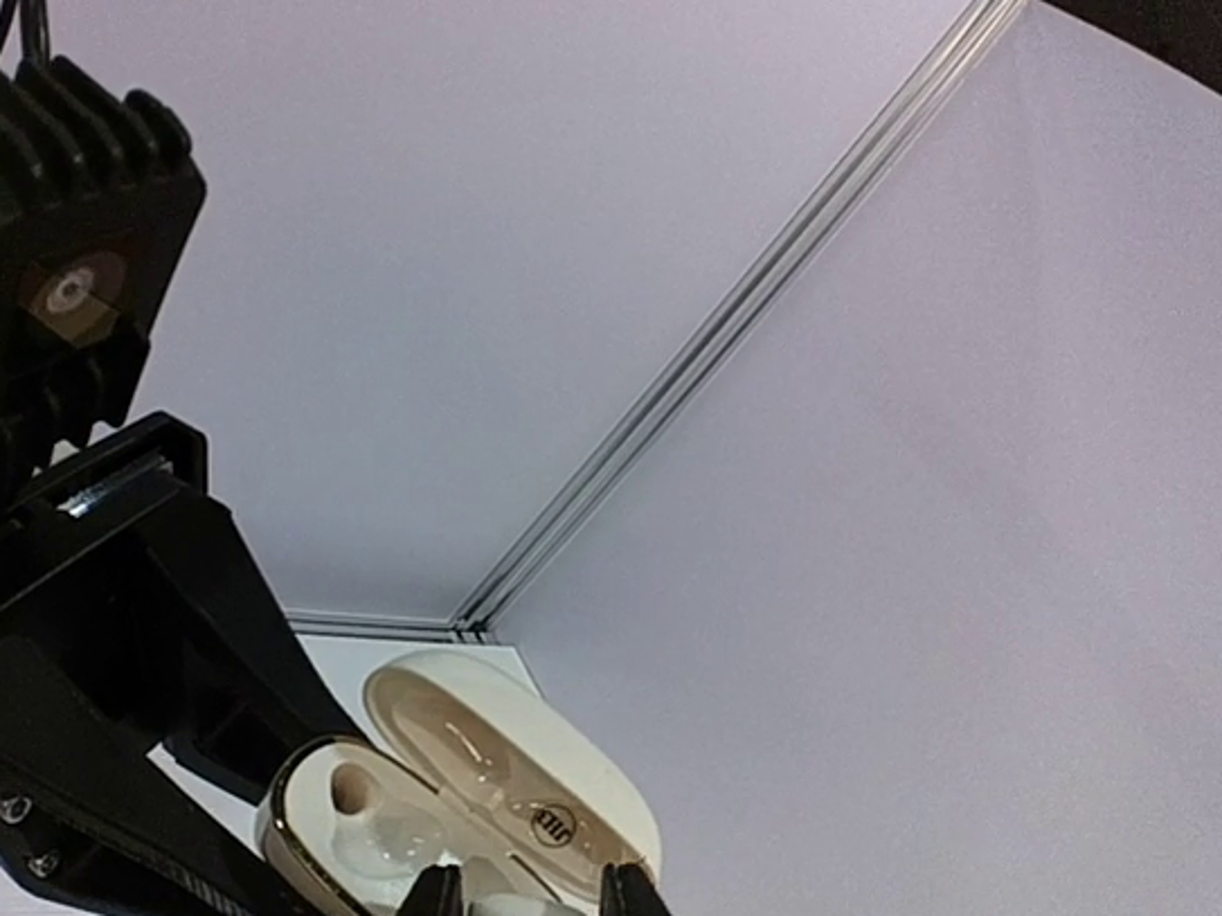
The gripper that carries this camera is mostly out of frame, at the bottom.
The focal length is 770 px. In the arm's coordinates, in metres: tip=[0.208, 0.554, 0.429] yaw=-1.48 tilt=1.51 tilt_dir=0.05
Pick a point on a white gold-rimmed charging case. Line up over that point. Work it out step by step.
White gold-rimmed charging case: at (509, 795)
Spot straight below the gripper: (523, 902)
Offset right in the picture ≈ -0.004 m
Offset up in the picture ≈ 0.016 m
Picture right, in the arm's axes = (cos(yaw), sin(yaw)) = (cos(-1.48), sin(-1.48)) = (0.091, -0.996)
Picture up, in the arm's axes = (-sin(yaw), cos(yaw)) = (0.996, 0.091)
Move = offset right × picture right + offset up × picture up = -0.004 × (0.091, -0.996) + 0.016 × (0.996, 0.091) = (0.016, 0.005) m
Target = tip + move = (0.208, 0.554) + (0.016, 0.005) = (0.224, 0.559) m
Length of the move = √(0.016² + 0.005²) = 0.017 m
Lined up before moving (within 0.02 m)? 0.017 < 0.02, so yes
